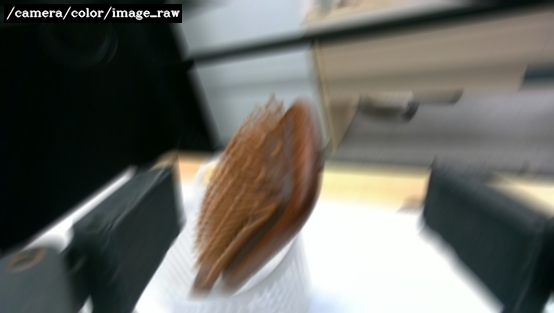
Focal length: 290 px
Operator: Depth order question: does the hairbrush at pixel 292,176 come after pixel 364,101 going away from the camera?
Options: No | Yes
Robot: No
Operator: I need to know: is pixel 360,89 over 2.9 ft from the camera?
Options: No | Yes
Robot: Yes
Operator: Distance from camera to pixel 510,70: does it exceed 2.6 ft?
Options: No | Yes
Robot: Yes
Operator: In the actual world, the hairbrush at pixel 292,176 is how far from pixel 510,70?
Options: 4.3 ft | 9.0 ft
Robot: 4.3 ft
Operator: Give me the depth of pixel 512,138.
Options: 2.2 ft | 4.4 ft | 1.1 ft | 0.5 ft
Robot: 4.4 ft
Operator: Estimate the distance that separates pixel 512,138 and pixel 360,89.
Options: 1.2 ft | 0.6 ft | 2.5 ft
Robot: 2.5 ft
